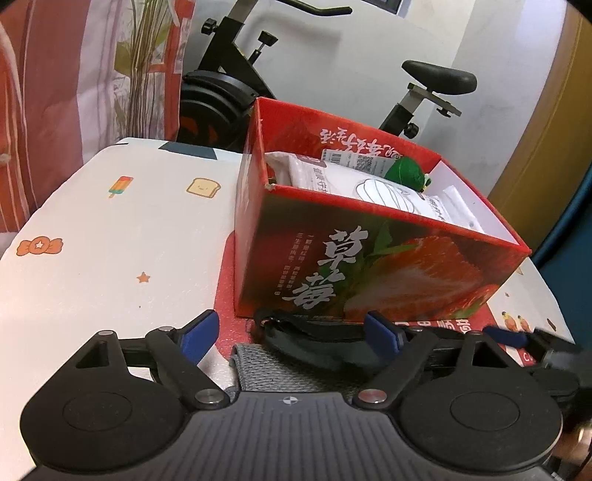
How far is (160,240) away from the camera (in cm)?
26.5

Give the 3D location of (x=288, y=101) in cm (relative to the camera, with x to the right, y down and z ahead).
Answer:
(-1.7, -58.1, 97.6)

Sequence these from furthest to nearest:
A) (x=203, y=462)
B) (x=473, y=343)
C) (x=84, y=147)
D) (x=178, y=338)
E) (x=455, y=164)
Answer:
(x=455, y=164)
(x=84, y=147)
(x=178, y=338)
(x=473, y=343)
(x=203, y=462)

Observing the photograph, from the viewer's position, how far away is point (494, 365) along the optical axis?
71mm

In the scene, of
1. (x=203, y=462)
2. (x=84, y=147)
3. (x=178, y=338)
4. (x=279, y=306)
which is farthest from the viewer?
(x=84, y=147)

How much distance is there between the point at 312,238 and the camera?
0.574 ft

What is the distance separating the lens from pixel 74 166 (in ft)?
0.969

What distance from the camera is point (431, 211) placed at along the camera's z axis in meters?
0.298

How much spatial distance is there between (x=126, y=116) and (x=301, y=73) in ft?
2.434

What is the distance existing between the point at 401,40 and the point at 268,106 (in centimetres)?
91.2

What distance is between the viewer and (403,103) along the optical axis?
0.726 metres

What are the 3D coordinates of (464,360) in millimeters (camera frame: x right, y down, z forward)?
(55, 35, 71)

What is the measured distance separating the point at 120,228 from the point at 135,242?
30 mm

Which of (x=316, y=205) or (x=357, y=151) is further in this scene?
(x=357, y=151)

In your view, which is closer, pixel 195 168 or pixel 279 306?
pixel 279 306

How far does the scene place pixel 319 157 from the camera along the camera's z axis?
36.6 centimetres

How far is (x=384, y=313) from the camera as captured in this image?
0.254 m

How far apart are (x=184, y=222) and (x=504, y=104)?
0.906m

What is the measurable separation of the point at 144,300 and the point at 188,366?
168 mm

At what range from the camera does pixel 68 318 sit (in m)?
0.170

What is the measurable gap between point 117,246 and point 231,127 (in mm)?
633

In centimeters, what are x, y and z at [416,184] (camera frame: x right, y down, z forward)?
(16.8, -8.9, 34.4)

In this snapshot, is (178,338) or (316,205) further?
(316,205)
